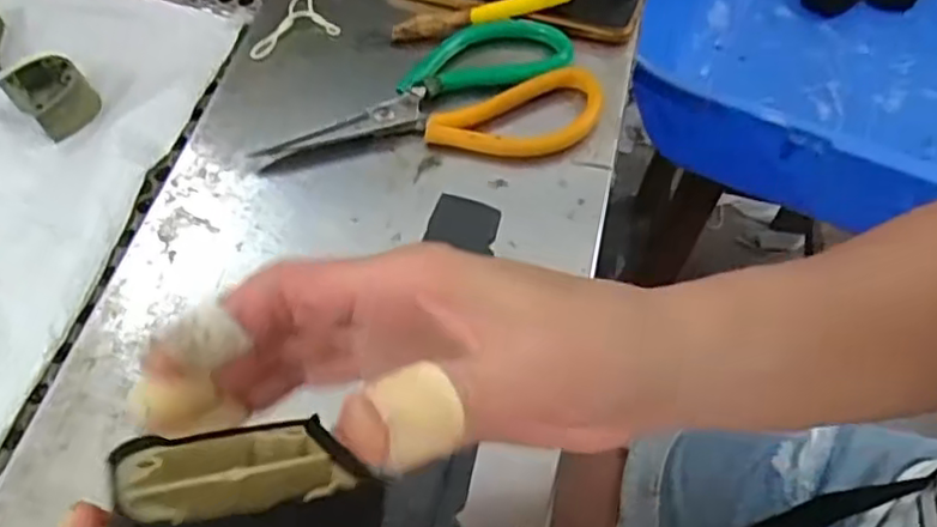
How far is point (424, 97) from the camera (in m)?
0.430
